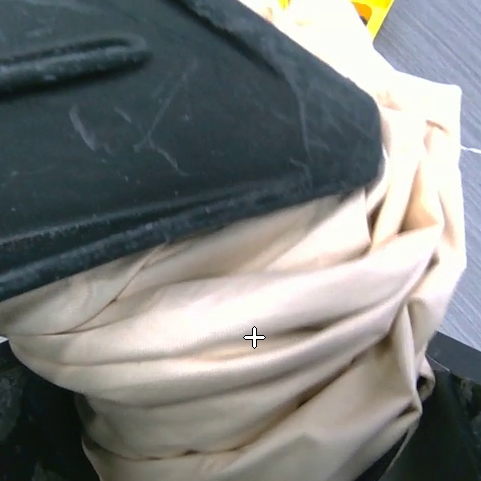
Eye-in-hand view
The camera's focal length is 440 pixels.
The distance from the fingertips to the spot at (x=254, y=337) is 3.4 inches.
